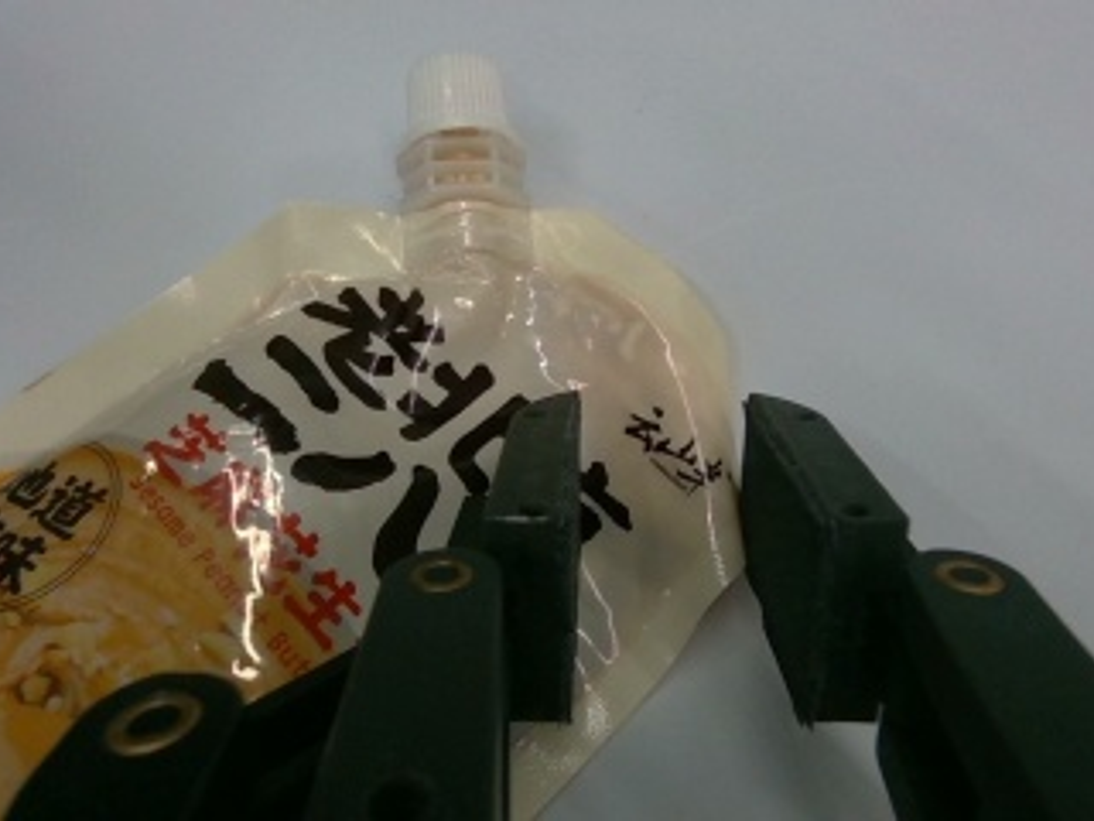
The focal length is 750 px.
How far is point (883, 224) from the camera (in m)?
0.14
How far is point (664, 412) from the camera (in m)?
0.09
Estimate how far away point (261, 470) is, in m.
0.10
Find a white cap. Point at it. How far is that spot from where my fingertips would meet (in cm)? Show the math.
Where the fingertips would meet: at (658, 453), depth ~ 11.2 cm
White cap: at (459, 100), depth ~ 12.8 cm
Ahead = object depth - fingertip depth = 12.8 - 11.2 = 1.6 cm
Right of the fingertips ~ -3.3 cm
Down from the fingertips ~ -6.0 cm
Distance = sqrt(ahead**2 + right**2 + down**2) = sqrt(1.6**2 + (-3.3)**2 + (-6.0)**2) = 7.0 cm
